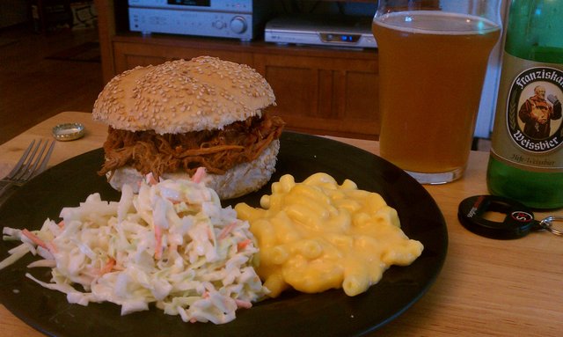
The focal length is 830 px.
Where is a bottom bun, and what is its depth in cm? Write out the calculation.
Pixel: (218, 183)
Endpoints: (109, 183), (274, 169)
Size in the image = sqrt((274 - 109)^2 + (183 - 169)^2) = 166 px
Actual size ≈ 10.7 cm
Depth = focal length * actual size / size in the image = 830 * 10.7 / 166 = 53.5 cm
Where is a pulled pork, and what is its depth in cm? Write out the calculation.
Pixel: (191, 147)
Endpoints: (106, 157), (279, 136)
Size in the image = sqrt((279 - 106)^2 + (157 - 136)^2) = 174 px
Actual size ≈ 11.1 cm
Depth = focal length * actual size / size in the image = 830 * 11.1 / 174 = 52.9 cm
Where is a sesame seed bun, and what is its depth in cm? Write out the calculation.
Pixel: (182, 97)
Endpoints: (94, 104), (270, 88)
Size in the image = sqrt((270 - 94)^2 + (104 - 88)^2) = 177 px
Actual size ≈ 11.4 cm
Depth = focal length * actual size / size in the image = 830 * 11.4 / 177 = 53.5 cm
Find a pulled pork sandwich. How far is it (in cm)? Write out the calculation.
Pixel: (189, 125)
Endpoints: (92, 116), (281, 130)
Size in the image = sqrt((281 - 92)^2 + (130 - 116)^2) = 190 px
Actual size ≈ 12.1 cm
Depth = focal length * actual size / size in the image = 830 * 12.1 / 190 = 52.9 cm
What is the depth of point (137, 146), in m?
0.530
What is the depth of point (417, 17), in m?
0.527
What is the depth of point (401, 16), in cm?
52.9
